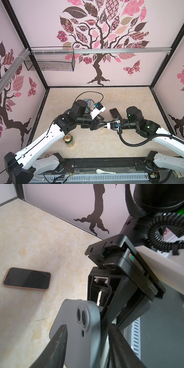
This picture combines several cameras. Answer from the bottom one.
width across the pink case @ column 26, row 278 (millimeters):
70
direct distance the grey phone case @ column 86, row 344–the pink case @ column 26, row 278 (millimeters):
363
camera proximity the pink case @ column 26, row 278 vs the grey phone case @ column 86, row 344:
grey phone case
